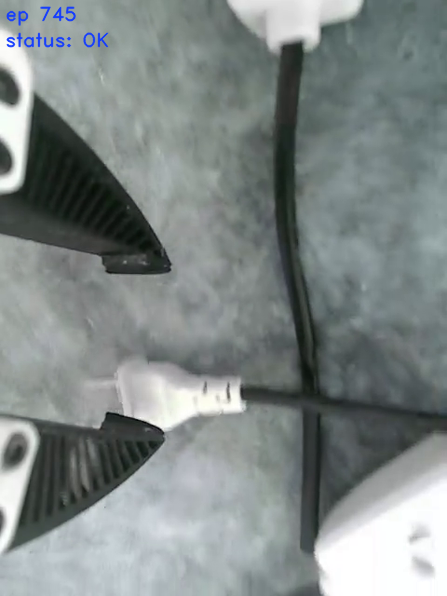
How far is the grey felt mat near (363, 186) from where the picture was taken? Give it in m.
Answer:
0.106
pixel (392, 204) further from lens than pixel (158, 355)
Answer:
No.
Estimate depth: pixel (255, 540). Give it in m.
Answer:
0.133
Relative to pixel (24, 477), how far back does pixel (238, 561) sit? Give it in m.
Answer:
0.061
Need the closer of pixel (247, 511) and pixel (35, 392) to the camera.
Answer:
pixel (247, 511)
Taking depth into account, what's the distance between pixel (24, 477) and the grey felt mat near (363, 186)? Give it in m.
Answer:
0.098
